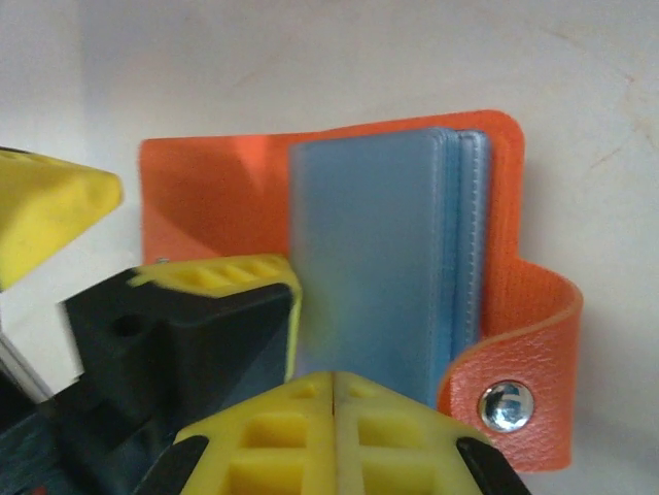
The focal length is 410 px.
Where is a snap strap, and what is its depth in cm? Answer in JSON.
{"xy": [507, 404], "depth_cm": 8.1}
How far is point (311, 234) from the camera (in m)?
0.12
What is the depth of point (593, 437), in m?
0.09
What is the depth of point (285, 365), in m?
0.12
